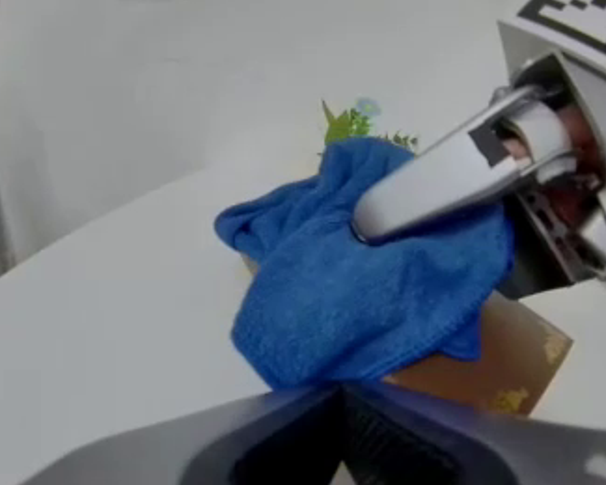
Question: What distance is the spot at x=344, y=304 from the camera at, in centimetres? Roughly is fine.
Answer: It's 11 centimetres away.

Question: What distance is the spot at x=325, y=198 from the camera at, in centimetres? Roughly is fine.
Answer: It's 14 centimetres away.

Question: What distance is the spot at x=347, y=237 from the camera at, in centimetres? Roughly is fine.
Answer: It's 13 centimetres away.

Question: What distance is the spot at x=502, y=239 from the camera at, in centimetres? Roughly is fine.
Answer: It's 10 centimetres away.

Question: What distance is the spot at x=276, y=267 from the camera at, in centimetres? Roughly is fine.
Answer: It's 12 centimetres away.

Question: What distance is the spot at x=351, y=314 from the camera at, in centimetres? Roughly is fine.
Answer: It's 11 centimetres away.

